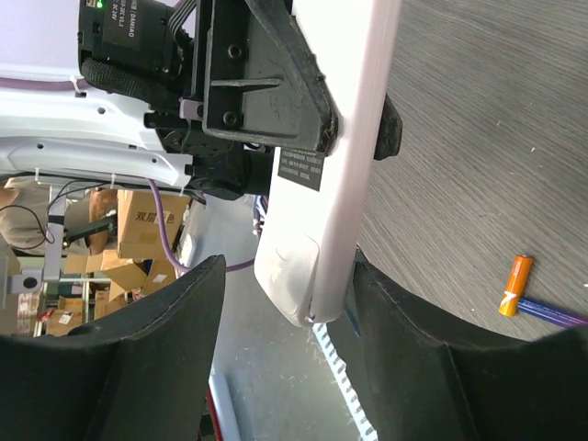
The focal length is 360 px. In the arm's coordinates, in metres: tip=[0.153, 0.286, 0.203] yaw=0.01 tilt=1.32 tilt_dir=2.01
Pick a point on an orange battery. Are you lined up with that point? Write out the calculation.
Orange battery: at (524, 262)
Spot straight below the gripper: (288, 263)
Offset right in the picture ≈ 0.006 m
Offset up in the picture ≈ 0.010 m
Picture right, in the arm's axes = (cos(yaw), sin(yaw)) = (cos(0.01), sin(0.01)) = (1.000, 0.010)
Picture up, in the arm's axes = (-sin(yaw), cos(yaw)) = (-0.010, 1.000)
Move = offset right × picture right + offset up × picture up = 0.006 × (1.000, 0.010) + 0.010 × (-0.010, 1.000) = (0.006, 0.010) m
Target = tip + move = (0.153, 0.286) + (0.006, 0.010) = (0.159, 0.296) m
Distance to move = √(0.006² + 0.010²) = 0.012 m
Lined up (within 0.02 m)? 0.012 < 0.02, so yes
